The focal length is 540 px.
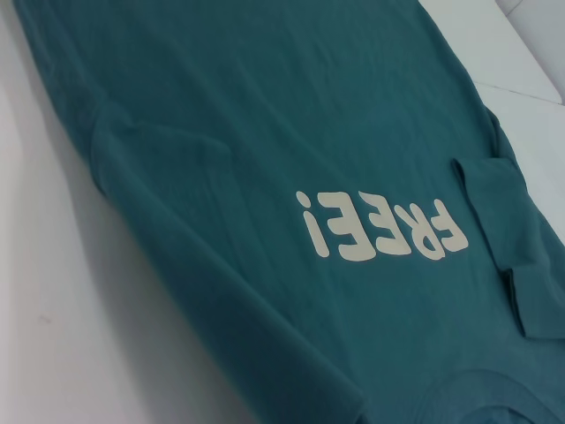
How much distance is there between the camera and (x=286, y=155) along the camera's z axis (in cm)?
36.8

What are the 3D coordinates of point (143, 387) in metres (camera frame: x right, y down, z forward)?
(-0.057, 0.074, 0.234)

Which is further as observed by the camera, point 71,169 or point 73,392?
point 71,169

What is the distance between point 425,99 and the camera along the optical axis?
0.55 meters

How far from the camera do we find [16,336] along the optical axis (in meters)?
0.22

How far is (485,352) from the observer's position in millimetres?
378

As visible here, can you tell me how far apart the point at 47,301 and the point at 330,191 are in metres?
0.21

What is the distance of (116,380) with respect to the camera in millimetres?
230

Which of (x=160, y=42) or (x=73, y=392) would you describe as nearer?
(x=73, y=392)

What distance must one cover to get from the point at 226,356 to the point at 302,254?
3.72 inches

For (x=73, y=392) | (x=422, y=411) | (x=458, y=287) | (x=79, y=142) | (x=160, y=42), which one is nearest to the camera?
(x=73, y=392)

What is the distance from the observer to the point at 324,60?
474mm

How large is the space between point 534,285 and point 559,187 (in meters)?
0.22

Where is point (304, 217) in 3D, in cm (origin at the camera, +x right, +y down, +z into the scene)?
(1.8, 0.1, 34.3)

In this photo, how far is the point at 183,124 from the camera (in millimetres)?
322

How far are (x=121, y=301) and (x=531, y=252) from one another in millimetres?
390

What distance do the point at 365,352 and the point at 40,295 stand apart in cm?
17.8

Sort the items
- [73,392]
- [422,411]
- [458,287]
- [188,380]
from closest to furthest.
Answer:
[73,392]
[188,380]
[422,411]
[458,287]

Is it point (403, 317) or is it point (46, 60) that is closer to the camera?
point (46, 60)

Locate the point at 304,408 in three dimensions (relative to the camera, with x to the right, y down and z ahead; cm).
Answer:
(1.2, 8.3, 23.1)

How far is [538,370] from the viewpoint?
40.2cm

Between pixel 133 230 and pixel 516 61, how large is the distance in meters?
0.73

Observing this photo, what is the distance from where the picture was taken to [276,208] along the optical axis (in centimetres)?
33.2
